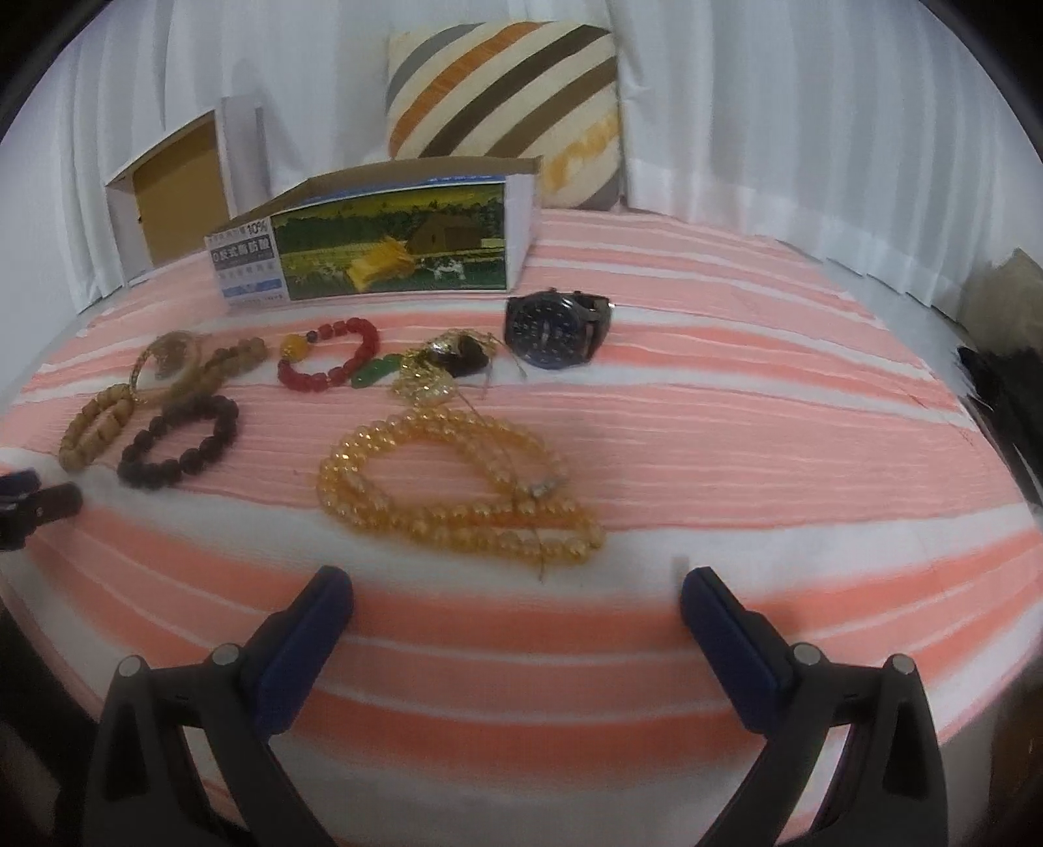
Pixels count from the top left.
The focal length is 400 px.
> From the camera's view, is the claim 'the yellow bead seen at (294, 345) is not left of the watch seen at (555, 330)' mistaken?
yes
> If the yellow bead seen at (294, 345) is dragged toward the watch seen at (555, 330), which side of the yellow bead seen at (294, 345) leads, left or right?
right
